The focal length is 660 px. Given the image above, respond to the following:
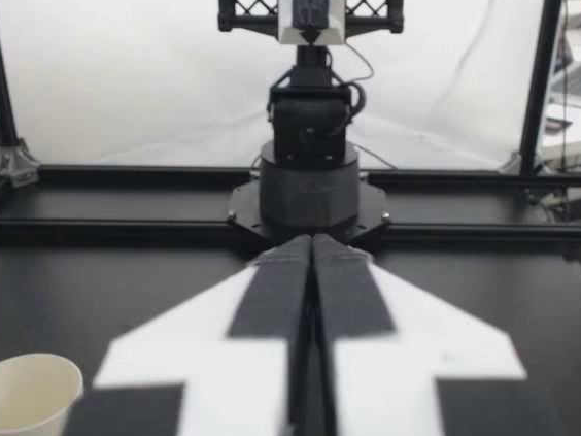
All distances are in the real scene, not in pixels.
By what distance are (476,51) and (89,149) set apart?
0.530m

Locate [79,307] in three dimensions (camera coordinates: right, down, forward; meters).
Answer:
(-0.198, 0.085, 0.628)

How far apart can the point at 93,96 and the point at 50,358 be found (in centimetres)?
46.6

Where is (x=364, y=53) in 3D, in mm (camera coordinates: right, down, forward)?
(100, -224, 892)

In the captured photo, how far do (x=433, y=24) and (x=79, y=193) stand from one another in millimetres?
501

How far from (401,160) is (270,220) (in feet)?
0.954

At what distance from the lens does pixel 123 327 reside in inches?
24.04

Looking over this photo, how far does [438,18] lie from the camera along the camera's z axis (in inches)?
33.79

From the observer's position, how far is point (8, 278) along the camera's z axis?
670 millimetres

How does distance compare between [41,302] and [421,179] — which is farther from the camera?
[421,179]

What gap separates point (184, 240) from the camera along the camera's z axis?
2.437 ft

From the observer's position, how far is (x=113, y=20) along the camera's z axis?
2.665ft

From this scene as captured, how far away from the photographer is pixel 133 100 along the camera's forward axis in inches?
33.99

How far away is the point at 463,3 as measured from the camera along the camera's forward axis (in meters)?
0.848

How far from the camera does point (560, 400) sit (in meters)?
0.520

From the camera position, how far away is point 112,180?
0.835m

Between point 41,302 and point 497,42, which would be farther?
point 497,42

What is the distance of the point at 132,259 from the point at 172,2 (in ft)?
1.074

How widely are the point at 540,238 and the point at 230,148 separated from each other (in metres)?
0.426

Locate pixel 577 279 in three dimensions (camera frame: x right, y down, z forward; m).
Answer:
(0.301, 0.065, 0.677)
